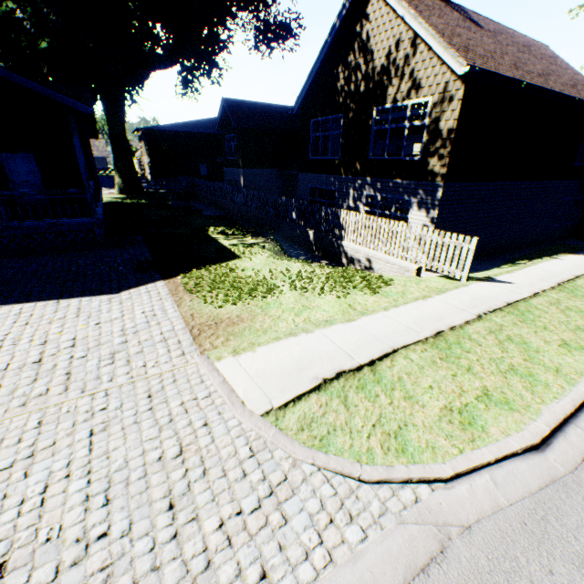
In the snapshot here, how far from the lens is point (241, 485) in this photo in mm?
2957

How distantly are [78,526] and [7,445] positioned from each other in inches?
62.7

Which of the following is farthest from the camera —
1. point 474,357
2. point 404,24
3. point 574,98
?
point 574,98

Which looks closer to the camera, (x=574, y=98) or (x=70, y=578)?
(x=70, y=578)

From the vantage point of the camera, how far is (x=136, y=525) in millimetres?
2623

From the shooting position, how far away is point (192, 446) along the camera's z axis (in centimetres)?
334

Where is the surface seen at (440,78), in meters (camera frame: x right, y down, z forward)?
(5.21, -7.48, 10.25)

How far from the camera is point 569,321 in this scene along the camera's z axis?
6.20m

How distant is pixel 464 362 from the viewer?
15.8ft

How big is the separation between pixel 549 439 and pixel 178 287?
7.67 meters

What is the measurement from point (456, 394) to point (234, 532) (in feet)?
10.9

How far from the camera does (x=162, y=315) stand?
6289mm

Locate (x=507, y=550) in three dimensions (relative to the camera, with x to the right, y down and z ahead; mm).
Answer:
(1872, 2244, 2533)

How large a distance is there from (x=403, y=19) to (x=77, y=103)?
38.8ft

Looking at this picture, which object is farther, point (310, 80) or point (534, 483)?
point (310, 80)

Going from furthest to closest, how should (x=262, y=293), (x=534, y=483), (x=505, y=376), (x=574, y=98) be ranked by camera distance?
(x=574, y=98) > (x=262, y=293) > (x=505, y=376) > (x=534, y=483)

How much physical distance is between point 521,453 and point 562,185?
19076 mm

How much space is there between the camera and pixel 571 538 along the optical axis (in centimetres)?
262

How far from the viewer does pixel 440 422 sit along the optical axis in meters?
3.68

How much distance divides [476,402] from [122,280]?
8.45 m

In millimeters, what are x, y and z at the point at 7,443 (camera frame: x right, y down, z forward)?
(-3289, 1748, 3379)

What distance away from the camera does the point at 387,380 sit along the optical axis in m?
4.39
